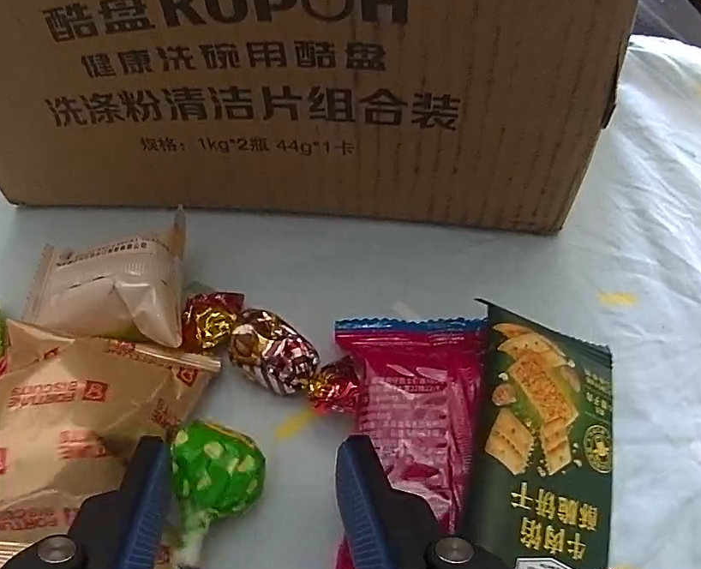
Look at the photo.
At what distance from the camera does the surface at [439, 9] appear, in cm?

It's about 11.7 centimetres away.

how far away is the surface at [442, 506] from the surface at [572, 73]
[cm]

About 11.5 centimetres.

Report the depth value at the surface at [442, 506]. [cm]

Looks like 11.9 centimetres.

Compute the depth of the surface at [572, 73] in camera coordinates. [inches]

About 5.0 inches.

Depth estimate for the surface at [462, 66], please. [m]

Depth: 0.130 metres.

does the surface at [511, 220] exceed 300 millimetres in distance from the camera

Nope.

